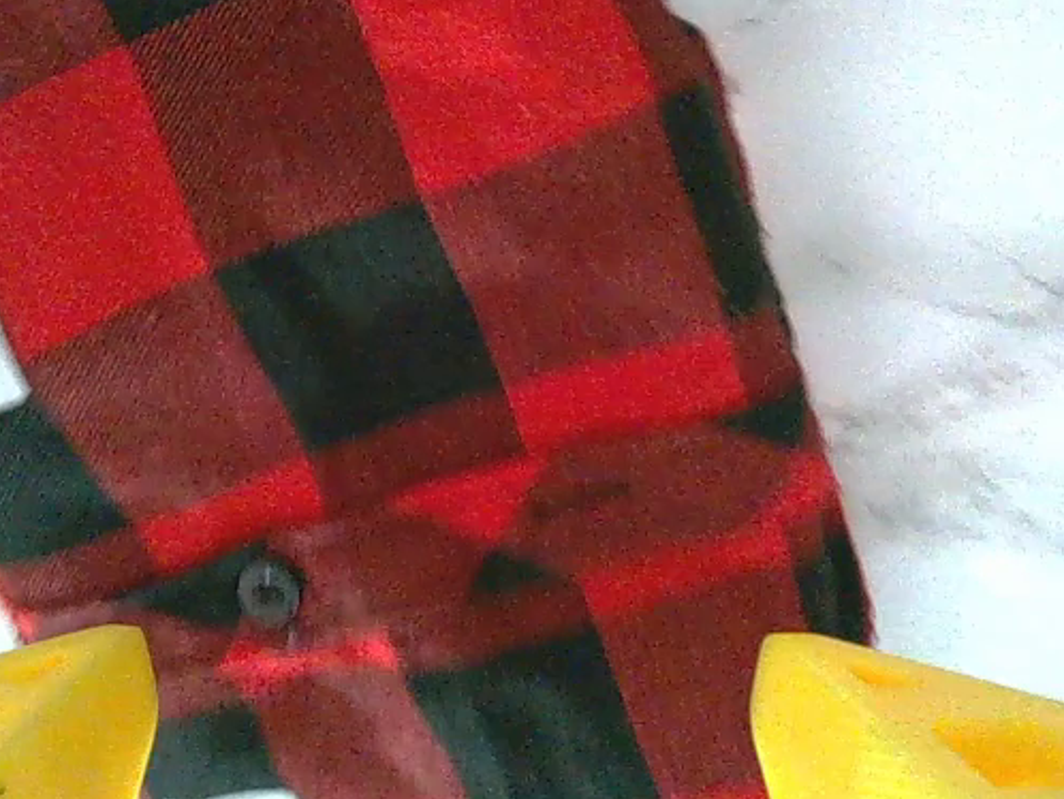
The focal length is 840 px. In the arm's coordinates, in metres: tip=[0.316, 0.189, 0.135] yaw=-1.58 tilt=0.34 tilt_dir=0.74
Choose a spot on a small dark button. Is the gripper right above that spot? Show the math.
Small dark button: at (268, 588)
Going straight down, the gripper lands at: (534, 488)
Gap right in the picture ≈ -0.049 m
Gap up in the picture ≈ -0.021 m
Picture right, in the arm's axes = (cos(yaw), sin(yaw)) = (cos(-1.58), sin(-1.58)) = (-0.009, -1.000)
Picture up, in the arm's axes = (-sin(yaw), cos(yaw)) = (1.000, -0.009)
Move = gap right * picture right + gap up * picture up = -0.049 * (-0.009, -1.000) + (-0.021) * (1.000, -0.009) = (-0.021, 0.049) m
New position = tip + move = (0.316, 0.189) + (-0.021, 0.049) = (0.295, 0.238) m
Length of the move = sqrt((-0.021)^2 + 0.049^2) = 0.053 m
Lined up (within 0.02 m)? 0.053 >= 0.02, so no
